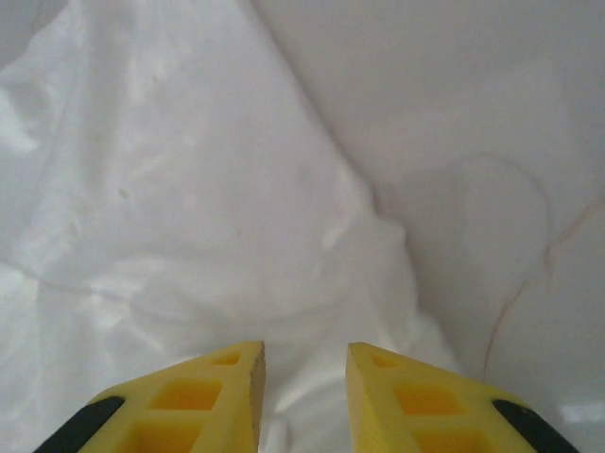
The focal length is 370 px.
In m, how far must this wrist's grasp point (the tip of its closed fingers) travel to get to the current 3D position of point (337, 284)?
0.063

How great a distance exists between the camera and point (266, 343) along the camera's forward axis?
16.7 cm

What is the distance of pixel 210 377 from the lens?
0.237 ft

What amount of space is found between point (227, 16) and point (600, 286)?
179 mm

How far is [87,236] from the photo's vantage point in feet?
0.637

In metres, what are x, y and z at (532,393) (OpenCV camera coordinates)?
(0.085, 0.061, 0.135)

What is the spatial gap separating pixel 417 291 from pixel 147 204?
0.428ft

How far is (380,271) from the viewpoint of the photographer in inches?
5.86

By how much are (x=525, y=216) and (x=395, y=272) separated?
50mm

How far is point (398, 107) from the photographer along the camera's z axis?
14.2 centimetres

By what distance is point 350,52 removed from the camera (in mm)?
146

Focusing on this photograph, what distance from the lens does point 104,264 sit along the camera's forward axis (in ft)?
0.631

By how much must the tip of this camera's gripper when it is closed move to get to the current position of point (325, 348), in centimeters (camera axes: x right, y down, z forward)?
(0.9, 1.9, 6.4)

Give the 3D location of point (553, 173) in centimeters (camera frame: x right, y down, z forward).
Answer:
(8.8, -1.9, 12.8)

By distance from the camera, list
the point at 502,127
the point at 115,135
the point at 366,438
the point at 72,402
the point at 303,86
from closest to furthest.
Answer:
the point at 366,438, the point at 502,127, the point at 303,86, the point at 115,135, the point at 72,402

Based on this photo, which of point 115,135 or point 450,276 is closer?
point 450,276

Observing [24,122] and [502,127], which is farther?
[24,122]

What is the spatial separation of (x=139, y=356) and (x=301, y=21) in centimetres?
17.6

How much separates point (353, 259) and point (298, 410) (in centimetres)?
7.3

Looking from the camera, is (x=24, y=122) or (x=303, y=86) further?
(x=24, y=122)

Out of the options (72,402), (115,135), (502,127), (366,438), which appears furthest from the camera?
(72,402)

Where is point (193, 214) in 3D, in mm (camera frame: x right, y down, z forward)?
(-50, -6, 173)

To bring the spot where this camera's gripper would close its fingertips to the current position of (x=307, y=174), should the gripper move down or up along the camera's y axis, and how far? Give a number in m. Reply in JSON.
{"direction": "up", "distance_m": 0.056}

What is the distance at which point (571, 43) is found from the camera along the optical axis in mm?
123

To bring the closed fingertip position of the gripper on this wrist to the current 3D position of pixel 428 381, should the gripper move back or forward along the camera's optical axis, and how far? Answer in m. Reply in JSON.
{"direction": "back", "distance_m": 0.022}

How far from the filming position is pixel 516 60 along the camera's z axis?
129 mm
